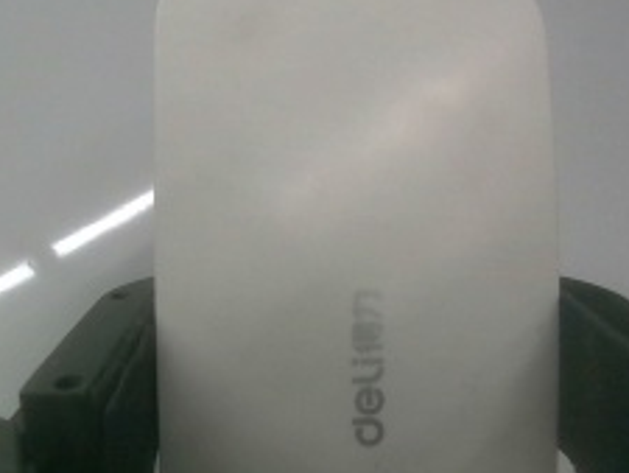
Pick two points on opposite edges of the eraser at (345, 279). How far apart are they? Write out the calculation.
True span ≈ 5.9 cm
Edges: (157, 279), (557, 279)
Apparent span = 557 - 157 = 400 px
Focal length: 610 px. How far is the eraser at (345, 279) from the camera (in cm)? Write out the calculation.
Distance = focal length * true span / apparent span = 610 * 5.9 / 400 = 9.0 cm
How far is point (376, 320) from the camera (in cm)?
8.7
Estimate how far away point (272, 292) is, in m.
0.09
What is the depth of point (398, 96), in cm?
9.0
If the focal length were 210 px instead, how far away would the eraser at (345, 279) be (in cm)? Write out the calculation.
Distance = focal length * true span / apparent span = 210 * 5.9 / 400 = 3.1 cm
